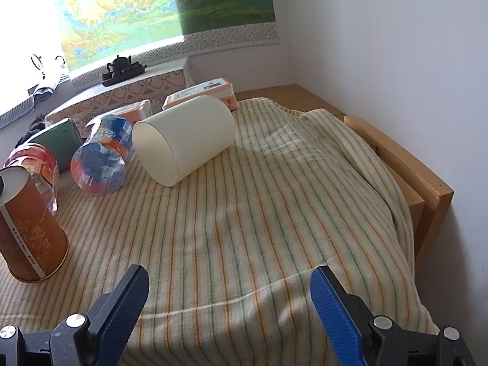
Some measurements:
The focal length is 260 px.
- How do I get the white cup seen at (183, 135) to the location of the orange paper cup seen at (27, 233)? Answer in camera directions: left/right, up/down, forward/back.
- 5 inches to the left, 3 inches down, 3 inches back.
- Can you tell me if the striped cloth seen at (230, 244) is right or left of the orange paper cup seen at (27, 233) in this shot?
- Right.
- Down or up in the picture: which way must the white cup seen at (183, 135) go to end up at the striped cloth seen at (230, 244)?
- Down.
